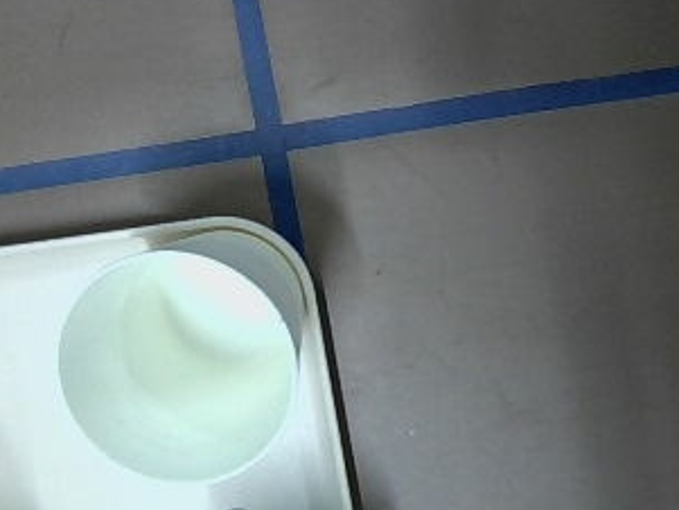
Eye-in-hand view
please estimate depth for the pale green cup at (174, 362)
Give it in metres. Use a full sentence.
The camera is separated from the pale green cup at (174, 362) by 0.416 metres.
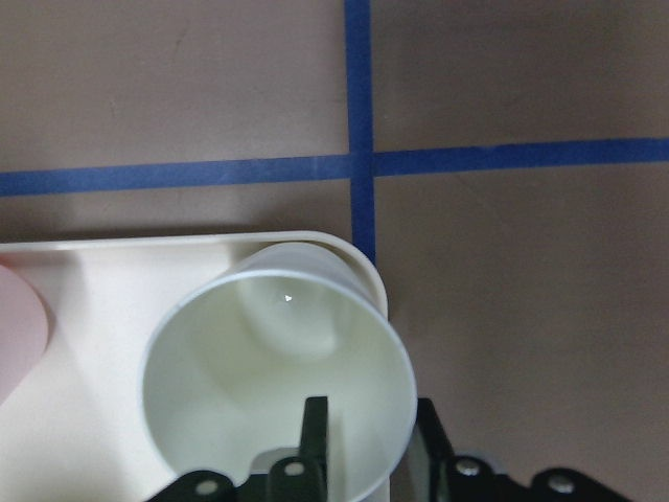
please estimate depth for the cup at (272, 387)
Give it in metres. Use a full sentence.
The camera is separated from the cup at (272, 387) by 0.201 metres.
